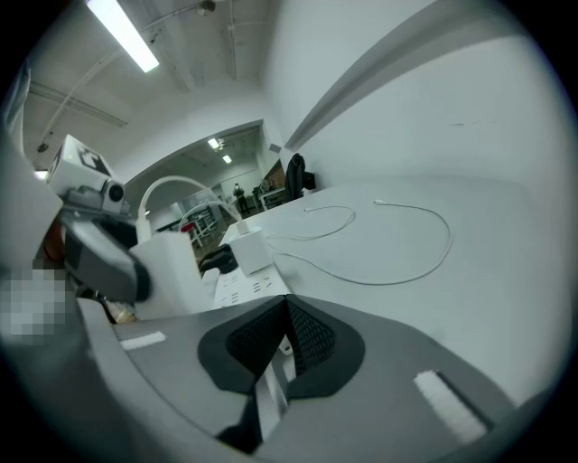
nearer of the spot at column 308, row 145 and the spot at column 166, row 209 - The spot at column 308, row 145.
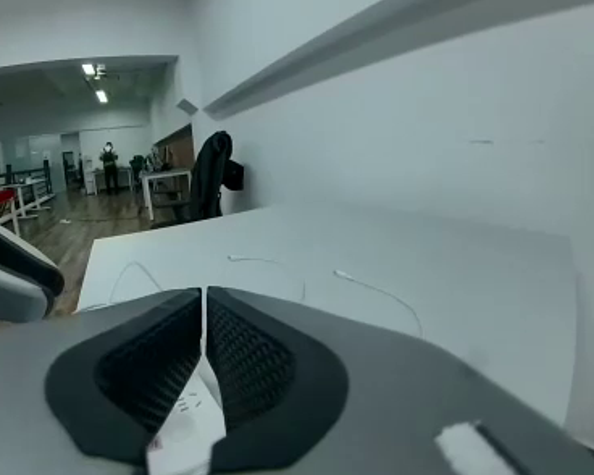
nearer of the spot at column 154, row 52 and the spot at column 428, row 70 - The spot at column 428, row 70.
